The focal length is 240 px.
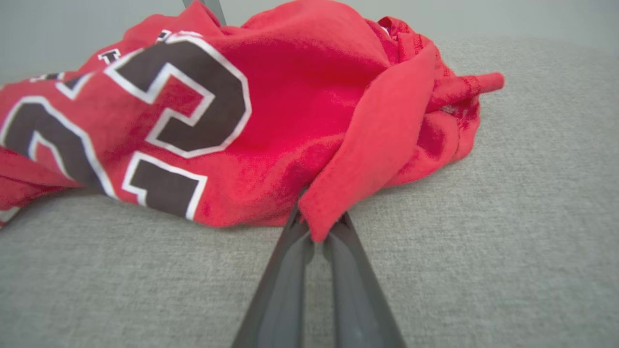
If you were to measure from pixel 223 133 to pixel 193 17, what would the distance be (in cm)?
8.0

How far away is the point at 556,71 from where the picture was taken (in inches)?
7.14

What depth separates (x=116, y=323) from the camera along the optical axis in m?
0.09

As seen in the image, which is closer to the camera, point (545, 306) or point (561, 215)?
point (545, 306)

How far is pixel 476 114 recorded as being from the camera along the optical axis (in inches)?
5.24

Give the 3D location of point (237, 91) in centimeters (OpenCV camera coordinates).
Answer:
(-3.0, -3.4, 9.9)

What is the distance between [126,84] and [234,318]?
0.09 m

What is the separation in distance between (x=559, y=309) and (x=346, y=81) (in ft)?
0.40

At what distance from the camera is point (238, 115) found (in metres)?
0.10

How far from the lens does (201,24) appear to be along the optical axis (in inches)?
5.00

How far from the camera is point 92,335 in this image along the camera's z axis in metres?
0.09

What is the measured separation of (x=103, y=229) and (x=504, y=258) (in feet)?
0.59

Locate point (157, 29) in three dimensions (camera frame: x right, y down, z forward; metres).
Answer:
(-0.089, -0.084, 0.137)

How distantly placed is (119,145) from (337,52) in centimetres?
9.4

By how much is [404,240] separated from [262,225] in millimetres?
63

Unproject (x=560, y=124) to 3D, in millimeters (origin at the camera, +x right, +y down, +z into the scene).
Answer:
(155, -30, 142)

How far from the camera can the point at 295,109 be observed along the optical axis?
111 millimetres

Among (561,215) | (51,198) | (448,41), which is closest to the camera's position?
(561,215)

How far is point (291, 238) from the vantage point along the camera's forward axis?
0.07 meters

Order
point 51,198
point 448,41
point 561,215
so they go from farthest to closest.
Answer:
point 448,41 > point 51,198 > point 561,215

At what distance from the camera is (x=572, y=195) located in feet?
0.36

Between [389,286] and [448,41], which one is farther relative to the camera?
[448,41]

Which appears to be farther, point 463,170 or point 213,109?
point 463,170
